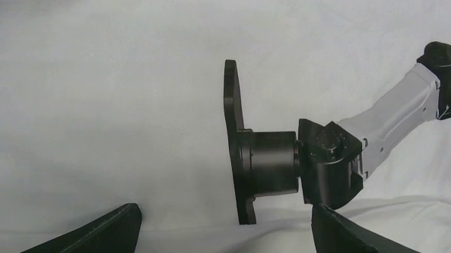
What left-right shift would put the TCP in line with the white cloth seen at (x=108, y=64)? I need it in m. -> left: 0.055 m
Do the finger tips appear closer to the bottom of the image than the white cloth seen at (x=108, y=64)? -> yes
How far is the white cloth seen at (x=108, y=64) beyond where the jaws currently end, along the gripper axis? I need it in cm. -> ~4.9 cm
